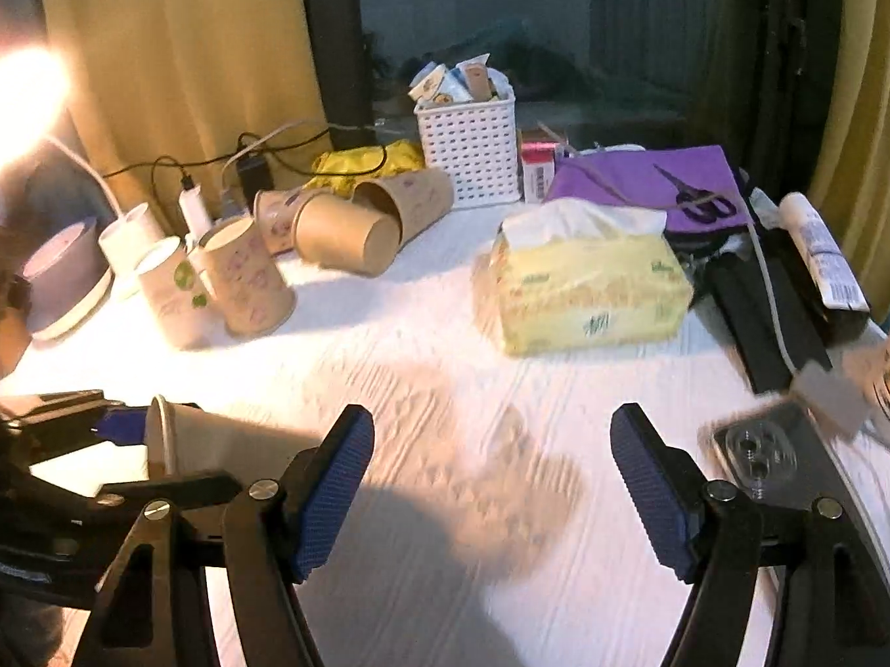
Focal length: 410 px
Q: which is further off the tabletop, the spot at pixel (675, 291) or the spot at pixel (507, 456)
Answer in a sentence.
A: The spot at pixel (675, 291) is higher.
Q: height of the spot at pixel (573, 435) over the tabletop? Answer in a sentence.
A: It's 0cm up.
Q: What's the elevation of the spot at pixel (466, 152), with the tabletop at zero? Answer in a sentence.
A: It's 6cm up.
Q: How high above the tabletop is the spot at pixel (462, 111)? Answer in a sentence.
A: It's 11cm up.
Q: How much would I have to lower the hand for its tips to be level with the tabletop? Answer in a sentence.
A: I'd estimate 8cm.
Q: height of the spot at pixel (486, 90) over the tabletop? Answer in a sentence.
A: It's 12cm up.
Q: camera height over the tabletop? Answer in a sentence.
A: The camera is at 19cm.
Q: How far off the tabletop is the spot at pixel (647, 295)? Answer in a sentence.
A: It's 4cm up.
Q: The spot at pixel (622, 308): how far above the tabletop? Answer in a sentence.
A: Its height is 4cm.
